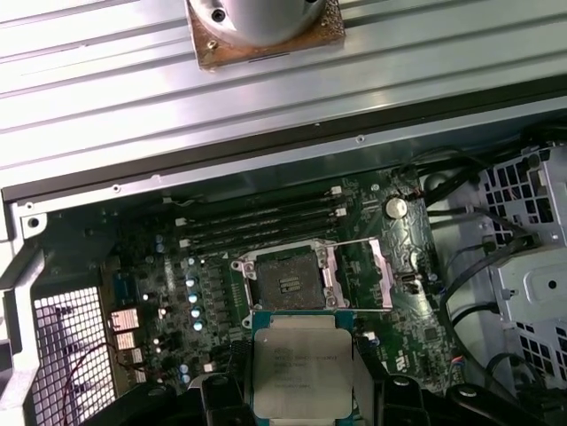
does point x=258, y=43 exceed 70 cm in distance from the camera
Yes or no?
no
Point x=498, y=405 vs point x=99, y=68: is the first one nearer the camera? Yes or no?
yes
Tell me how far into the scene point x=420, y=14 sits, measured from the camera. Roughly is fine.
37 cm
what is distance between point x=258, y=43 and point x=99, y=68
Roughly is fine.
17 cm
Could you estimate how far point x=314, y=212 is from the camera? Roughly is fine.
34 cm
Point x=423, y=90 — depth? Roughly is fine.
36 cm
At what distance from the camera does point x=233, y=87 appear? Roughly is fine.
37 cm
